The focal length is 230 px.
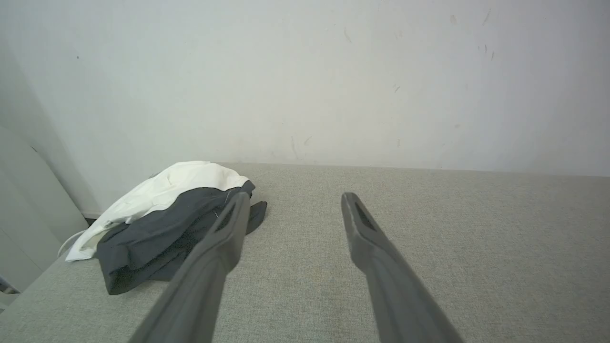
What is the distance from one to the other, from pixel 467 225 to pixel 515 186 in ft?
0.601

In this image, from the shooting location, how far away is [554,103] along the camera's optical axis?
49.5 centimetres

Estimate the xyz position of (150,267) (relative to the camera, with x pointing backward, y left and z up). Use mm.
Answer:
(-247, 161, -108)

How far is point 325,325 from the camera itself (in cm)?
20.4

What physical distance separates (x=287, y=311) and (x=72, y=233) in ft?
3.226

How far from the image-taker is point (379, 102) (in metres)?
0.543

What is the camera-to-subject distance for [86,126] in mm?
666

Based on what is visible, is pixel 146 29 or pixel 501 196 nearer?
pixel 501 196

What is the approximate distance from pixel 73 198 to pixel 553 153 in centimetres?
150.7

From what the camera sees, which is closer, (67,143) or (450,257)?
(450,257)

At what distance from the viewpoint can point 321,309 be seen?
21.6 cm

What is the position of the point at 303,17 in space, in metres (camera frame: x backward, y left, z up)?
(-0.471, -0.003, 0.301)

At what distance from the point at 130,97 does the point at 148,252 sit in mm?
530

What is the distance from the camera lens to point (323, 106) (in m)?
0.564

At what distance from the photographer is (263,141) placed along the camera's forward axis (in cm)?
63.1

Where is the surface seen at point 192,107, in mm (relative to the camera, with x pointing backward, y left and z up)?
(-602, 282, 150)

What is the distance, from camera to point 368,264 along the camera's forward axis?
7.7 centimetres

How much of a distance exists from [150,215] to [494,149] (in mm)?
729

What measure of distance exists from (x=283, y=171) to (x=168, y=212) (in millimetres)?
221

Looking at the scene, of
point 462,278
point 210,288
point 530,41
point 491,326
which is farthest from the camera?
point 530,41

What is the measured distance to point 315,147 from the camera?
24.56 inches

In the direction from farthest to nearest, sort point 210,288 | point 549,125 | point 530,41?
point 549,125 → point 530,41 → point 210,288

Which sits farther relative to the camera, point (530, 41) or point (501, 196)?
point (530, 41)
